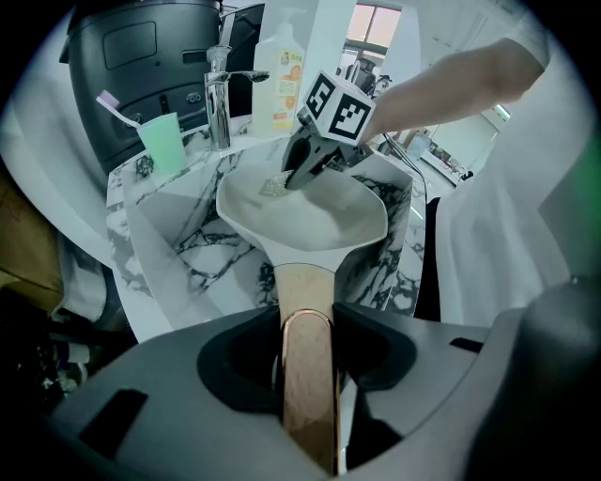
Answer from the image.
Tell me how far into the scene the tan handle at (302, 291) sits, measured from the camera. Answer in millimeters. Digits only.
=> 106
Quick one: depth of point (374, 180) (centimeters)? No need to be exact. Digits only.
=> 31
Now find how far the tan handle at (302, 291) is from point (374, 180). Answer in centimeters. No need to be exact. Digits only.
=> 32
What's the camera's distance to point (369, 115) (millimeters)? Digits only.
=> 144
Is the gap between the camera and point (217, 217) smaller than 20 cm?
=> no
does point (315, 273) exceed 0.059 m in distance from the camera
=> yes
